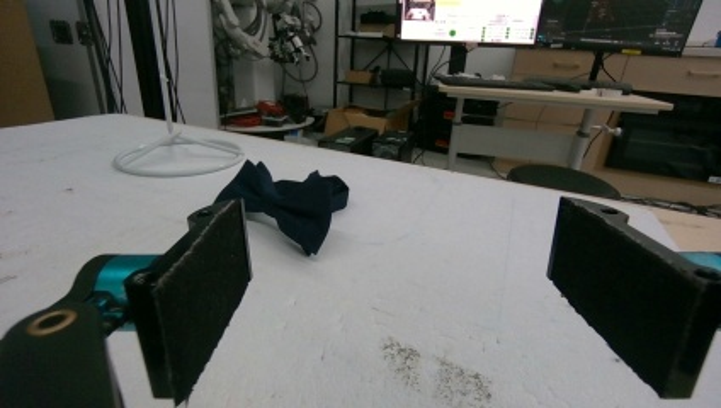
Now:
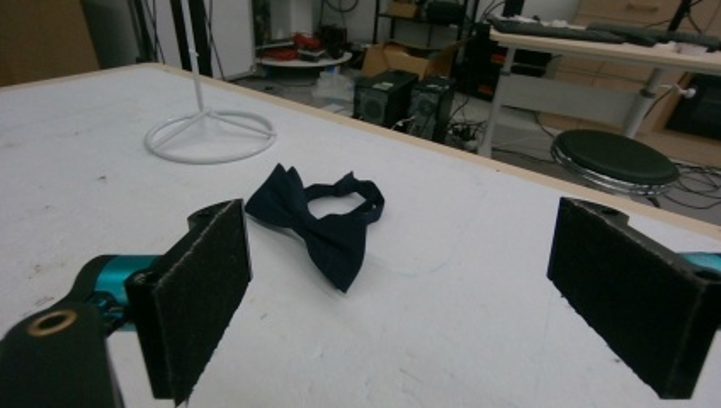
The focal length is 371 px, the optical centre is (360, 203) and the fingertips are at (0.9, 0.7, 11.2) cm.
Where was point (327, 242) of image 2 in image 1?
[297, 214]
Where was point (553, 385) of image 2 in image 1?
[515, 310]
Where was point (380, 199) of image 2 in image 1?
[344, 187]
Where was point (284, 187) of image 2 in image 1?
[254, 178]
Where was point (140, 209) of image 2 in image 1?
[108, 210]
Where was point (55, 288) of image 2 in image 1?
[18, 270]
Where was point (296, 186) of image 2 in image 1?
[265, 175]
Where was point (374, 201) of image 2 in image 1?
[340, 190]
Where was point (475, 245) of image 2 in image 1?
[436, 221]
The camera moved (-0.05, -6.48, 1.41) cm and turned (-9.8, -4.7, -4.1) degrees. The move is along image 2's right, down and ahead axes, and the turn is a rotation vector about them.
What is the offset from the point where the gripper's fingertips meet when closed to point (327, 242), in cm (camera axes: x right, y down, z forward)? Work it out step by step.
In image 1: (297, 214)
Lens distortion: small
With the camera's turn undone = (297, 214) rotated by (9.8, 4.7, 4.1) degrees = (329, 147)
Disparity in y = 147 - 242 = -95 px
Pixels from centre = 147 - 203 = -56 px
Depth = (focal length × move down - pixels from centre × move ahead) / disparity = (371 × (-6.48) - (-56) × 1.41) / (-95) = (-2404.08 - (-78.96)) / (-95) = -2325.12 / (-95) = 24.5 cm
Right of the camera = (x - centre x) × depth / focal length = (327 - 360) × 24.5 / 371 = -2.2 cm
Down from the camera = (y - centre y) × depth / focal length = (242 - 203) × 24.5 / 371 = 2.6 cm
From the fingertips = (right, down, depth) - fingertips = (-2.2, 2.6, 24.5) - (0.9, 0.7, 11.2) = (-3.1, 1.9, 13.3) cm
Between the fingers? no
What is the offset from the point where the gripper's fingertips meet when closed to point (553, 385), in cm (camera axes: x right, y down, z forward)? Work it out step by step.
In image 1: (515, 310)
Lens distortion: small
With the camera's turn undone = (515, 310) rotated by (9.8, 4.7, 4.1) degrees = (540, 258)
Disparity in y = 258 - 385 = -127 px
Pixels from centre = 258 - 203 = 55 px
Depth = (focal length × move down - pixels from centre × move ahead) / disparity = (371 × (-6.48) - 55 × 1.41) / (-127) = (-2404.08 - 77.55) / (-127) = -2481.63 / (-127) = 19.5 cm
Right of the camera ≈ 10.3 cm
Down from the camera ≈ 9.7 cm
From the fingertips = (right, down, depth) - fingertips = (10.3, 9.7, 19.5) - (0.9, 0.7, 11.2) = (9.4, 9.0, 8.3) cm
Between the fingers? no
